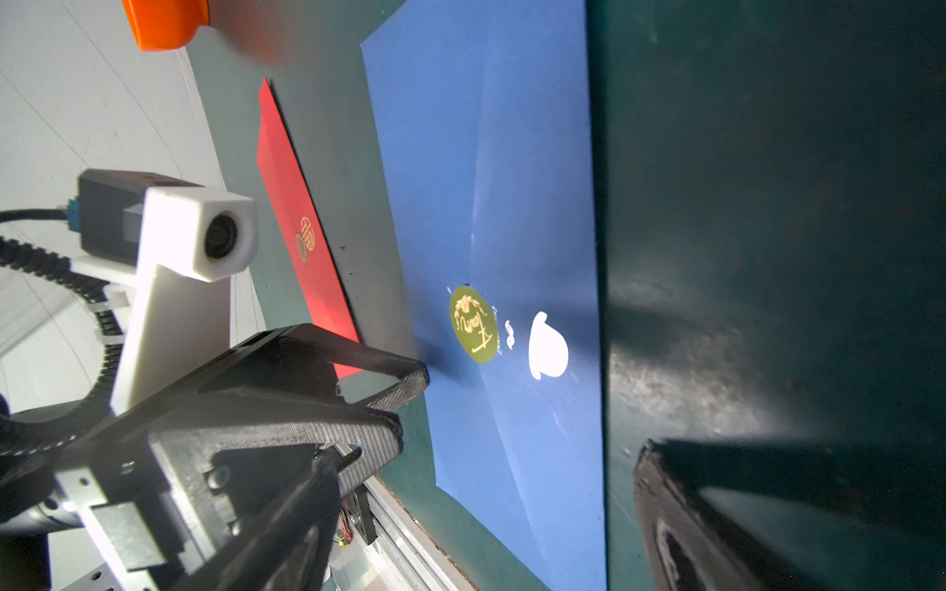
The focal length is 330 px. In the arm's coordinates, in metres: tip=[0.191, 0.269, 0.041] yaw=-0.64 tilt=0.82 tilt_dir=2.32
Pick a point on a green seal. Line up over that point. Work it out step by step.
Green seal: pixel (471, 312)
Spot straight below the gripper: (553, 421)
Offset right in the image: about -0.043 m
Offset up in the image: about 0.027 m
Image right, in the arm's axes = (cos(yaw), sin(yaw)) = (cos(-0.64), sin(-0.64)) = (0.802, -0.597)
Image up, in the arm's axes = (-sin(yaw), cos(yaw)) = (0.597, 0.802)
Move = offset right * image right + offset up * image up = -0.043 * (0.802, -0.597) + 0.027 * (0.597, 0.802) = (-0.018, 0.047) m
Target = tip + move = (0.191, 0.269) + (-0.018, 0.047) = (0.173, 0.316) m
Length of the move = sqrt((-0.018)^2 + 0.047^2) = 0.050 m
Already lined up (within 0.02 m)? 0.050 >= 0.02, so no
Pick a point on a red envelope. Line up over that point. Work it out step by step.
Red envelope: pixel (284, 181)
Spot straight below the gripper: (553, 421)
Offset right in the image: about -0.275 m
Offset up in the image: about 0.070 m
Image right, in the arm's axes = (cos(yaw), sin(yaw)) = (cos(-0.64), sin(-0.64)) = (0.802, -0.597)
Image up, in the arm's axes = (-sin(yaw), cos(yaw)) = (0.597, 0.802)
Move = offset right * image right + offset up * image up = -0.275 * (0.802, -0.597) + 0.070 * (0.597, 0.802) = (-0.179, 0.220) m
Target = tip + move = (0.191, 0.269) + (-0.179, 0.220) = (0.012, 0.489) m
Length of the move = sqrt((-0.179)^2 + 0.220^2) = 0.284 m
Already lined up (within 0.02 m)? 0.284 >= 0.02, so no
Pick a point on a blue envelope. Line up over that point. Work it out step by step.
Blue envelope: pixel (478, 70)
Spot straight below the gripper: (553, 421)
Offset right in the image: about -0.036 m
Offset up in the image: about 0.107 m
Image right, in the arm's axes = (cos(yaw), sin(yaw)) = (cos(-0.64), sin(-0.64)) = (0.802, -0.597)
Image up, in the arm's axes = (-sin(yaw), cos(yaw)) = (0.597, 0.802)
Move = offset right * image right + offset up * image up = -0.036 * (0.802, -0.597) + 0.107 * (0.597, 0.802) = (0.035, 0.107) m
Target = tip + move = (0.191, 0.269) + (0.035, 0.107) = (0.226, 0.376) m
Length of the move = sqrt(0.035^2 + 0.107^2) = 0.113 m
Already lined up (within 0.02 m)? 0.113 >= 0.02, so no
